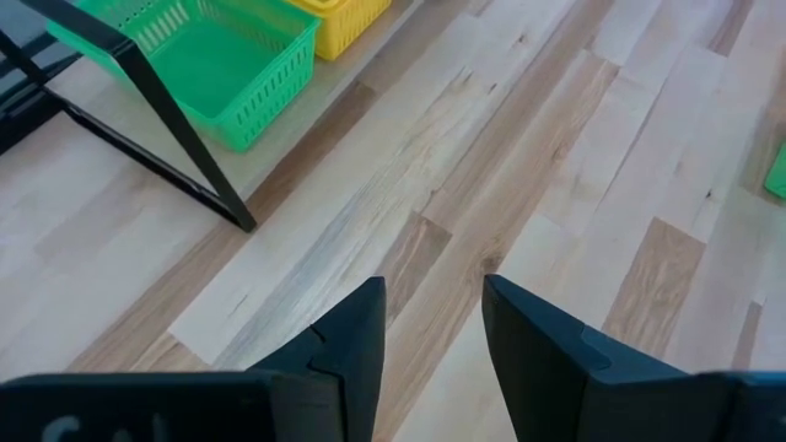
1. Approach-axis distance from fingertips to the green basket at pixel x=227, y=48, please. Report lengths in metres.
0.293 metres
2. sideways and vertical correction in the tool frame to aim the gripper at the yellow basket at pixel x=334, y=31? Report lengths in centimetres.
left 6.0 centimetres, up 9.2 centimetres
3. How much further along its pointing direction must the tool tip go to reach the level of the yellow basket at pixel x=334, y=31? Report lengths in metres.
0.246 metres
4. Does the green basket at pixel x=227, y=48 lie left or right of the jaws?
left
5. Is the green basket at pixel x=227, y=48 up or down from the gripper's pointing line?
up
